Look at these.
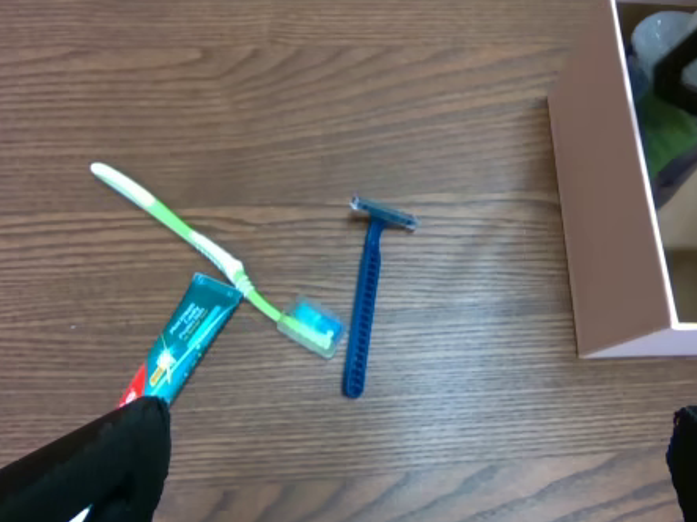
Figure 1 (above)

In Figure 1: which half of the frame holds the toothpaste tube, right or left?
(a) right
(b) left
(b)

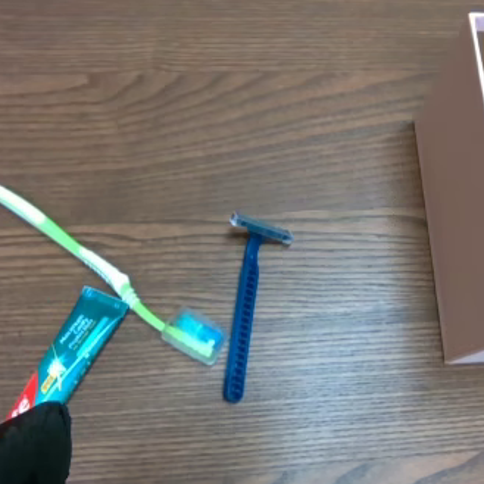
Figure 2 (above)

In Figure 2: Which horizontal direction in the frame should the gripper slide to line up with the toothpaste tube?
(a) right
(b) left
(b)

